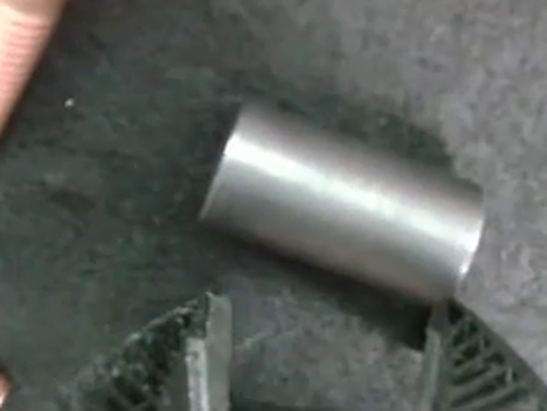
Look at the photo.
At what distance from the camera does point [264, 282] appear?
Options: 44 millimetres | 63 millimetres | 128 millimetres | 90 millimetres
128 millimetres
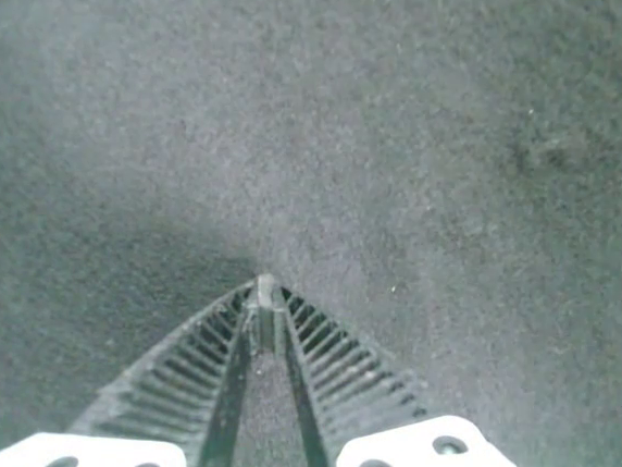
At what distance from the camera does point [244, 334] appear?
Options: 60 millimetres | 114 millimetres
114 millimetres
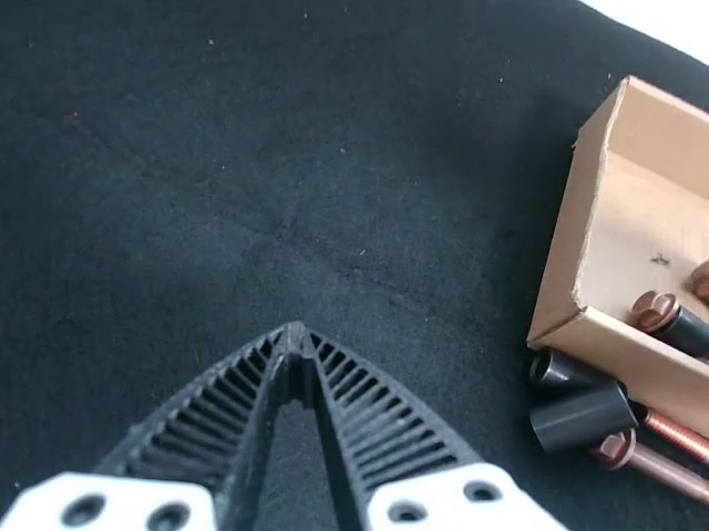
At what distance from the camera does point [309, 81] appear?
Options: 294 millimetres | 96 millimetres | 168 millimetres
294 millimetres
